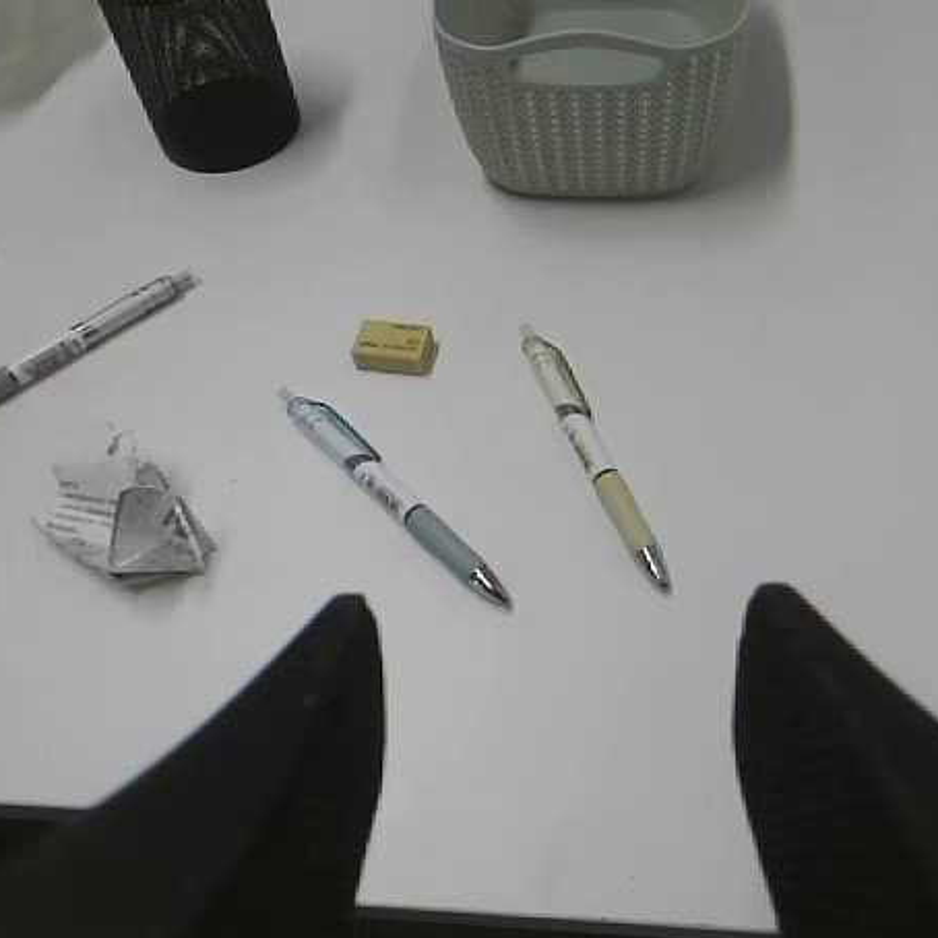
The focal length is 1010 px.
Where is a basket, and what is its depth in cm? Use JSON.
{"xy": [589, 91], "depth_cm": 45.0}
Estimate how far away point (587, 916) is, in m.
0.31
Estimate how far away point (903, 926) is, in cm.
7.1
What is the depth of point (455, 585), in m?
0.38
